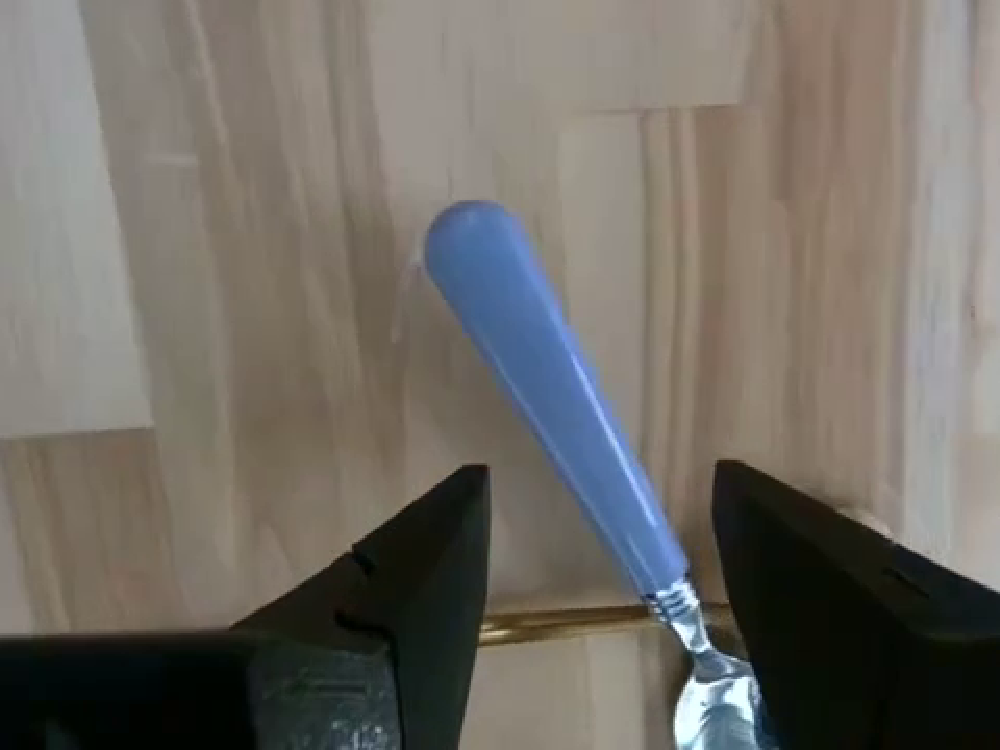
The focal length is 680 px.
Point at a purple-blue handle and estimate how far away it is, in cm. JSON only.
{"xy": [484, 269], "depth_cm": 13.3}
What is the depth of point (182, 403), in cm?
14.1
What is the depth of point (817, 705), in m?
0.073
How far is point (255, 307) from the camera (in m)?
0.139
